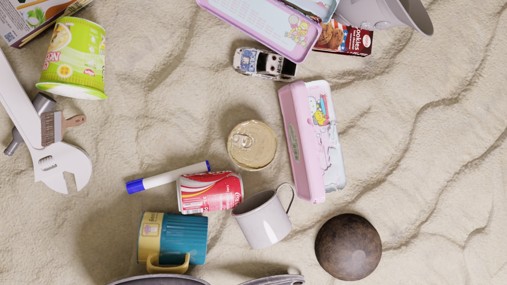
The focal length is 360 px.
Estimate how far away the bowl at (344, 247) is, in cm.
64.1
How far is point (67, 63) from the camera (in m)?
0.51
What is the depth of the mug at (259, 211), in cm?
60.9
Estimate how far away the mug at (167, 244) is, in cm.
58.1
